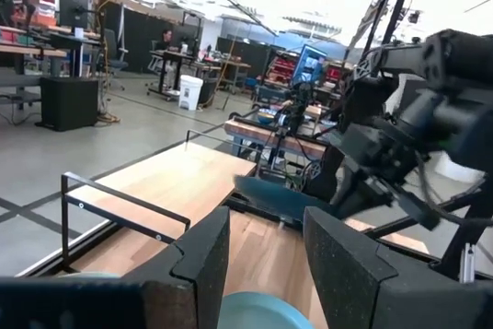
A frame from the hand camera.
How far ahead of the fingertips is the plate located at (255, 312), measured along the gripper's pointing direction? 28.5 centimeters forward.
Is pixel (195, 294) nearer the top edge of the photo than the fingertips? No.
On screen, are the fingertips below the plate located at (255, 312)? No.
